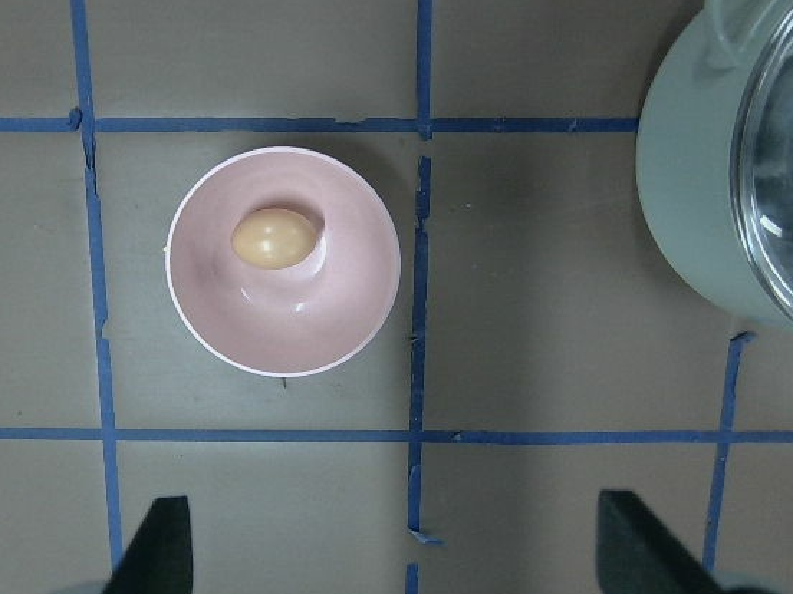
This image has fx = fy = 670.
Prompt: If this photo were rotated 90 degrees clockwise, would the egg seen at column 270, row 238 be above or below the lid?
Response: above

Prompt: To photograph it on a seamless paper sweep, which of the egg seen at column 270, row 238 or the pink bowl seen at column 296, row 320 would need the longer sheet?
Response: the pink bowl

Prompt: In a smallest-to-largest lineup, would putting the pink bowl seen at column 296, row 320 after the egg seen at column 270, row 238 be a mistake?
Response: no

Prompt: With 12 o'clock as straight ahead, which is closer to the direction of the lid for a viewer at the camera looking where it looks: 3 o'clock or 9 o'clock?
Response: 3 o'clock

